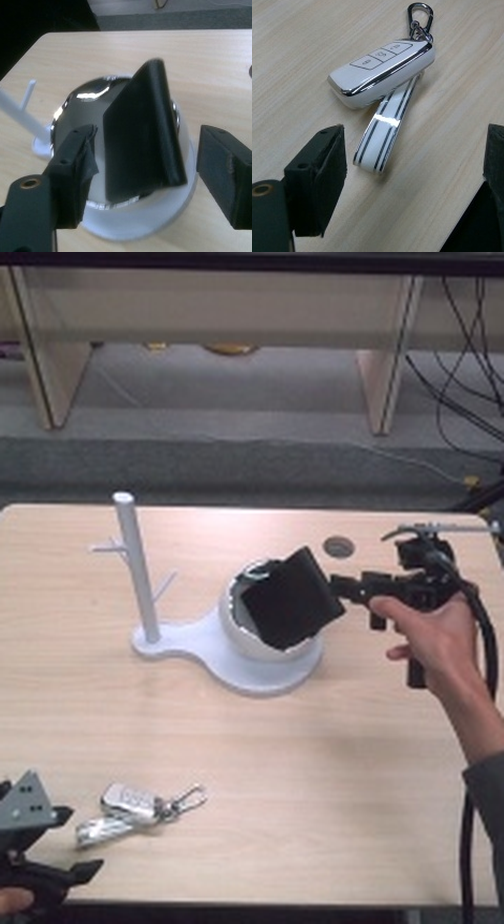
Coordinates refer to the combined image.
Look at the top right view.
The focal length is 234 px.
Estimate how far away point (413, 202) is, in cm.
13.6
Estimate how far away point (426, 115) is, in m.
0.158
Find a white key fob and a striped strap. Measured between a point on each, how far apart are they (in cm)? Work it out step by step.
White key fob: at (382, 72), depth ≈ 13.6 cm
Striped strap: at (385, 128), depth ≈ 13.5 cm
Offset in the image plane ≈ 3.3 cm
Depth offset = 13.6 - 13.5 = 0.1 cm
Total distance = sqrt(offset in the image plane^2 + depth offset^2) = sqrt(3.3^2 + 0.1^2) = 3.3 cm
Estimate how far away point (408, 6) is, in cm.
19.2
